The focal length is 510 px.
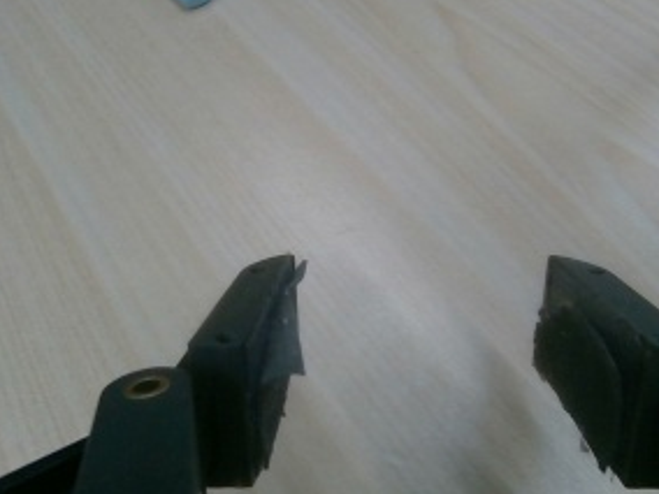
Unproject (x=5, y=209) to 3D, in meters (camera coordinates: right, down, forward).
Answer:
(-0.096, -0.011, 0.158)

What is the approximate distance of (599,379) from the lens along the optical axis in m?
0.073

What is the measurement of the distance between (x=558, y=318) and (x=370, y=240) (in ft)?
0.217

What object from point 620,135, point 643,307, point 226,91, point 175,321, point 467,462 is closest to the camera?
point 643,307

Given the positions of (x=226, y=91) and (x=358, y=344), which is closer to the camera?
(x=358, y=344)

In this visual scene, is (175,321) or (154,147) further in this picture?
(154,147)

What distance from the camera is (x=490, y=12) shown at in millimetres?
190

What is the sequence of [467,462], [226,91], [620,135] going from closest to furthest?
1. [467,462]
2. [620,135]
3. [226,91]

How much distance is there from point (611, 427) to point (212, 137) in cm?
13.9

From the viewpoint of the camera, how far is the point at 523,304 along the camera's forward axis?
13.1 cm

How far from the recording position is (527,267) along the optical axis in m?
0.136

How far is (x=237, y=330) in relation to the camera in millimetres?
73

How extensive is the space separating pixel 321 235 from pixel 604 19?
141 millimetres

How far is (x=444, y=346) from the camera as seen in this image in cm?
12.7

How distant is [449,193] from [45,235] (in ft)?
0.389

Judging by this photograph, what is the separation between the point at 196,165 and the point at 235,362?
106 mm

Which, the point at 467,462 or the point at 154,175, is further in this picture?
the point at 154,175

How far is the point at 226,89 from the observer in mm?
178

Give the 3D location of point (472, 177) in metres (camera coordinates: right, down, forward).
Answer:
(0.044, -0.021, 0.152)

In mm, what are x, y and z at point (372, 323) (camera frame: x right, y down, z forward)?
(12, 20, 132)

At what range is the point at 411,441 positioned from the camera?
116 mm

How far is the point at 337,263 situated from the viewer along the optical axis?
14.1cm

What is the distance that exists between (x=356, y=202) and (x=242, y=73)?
0.225ft
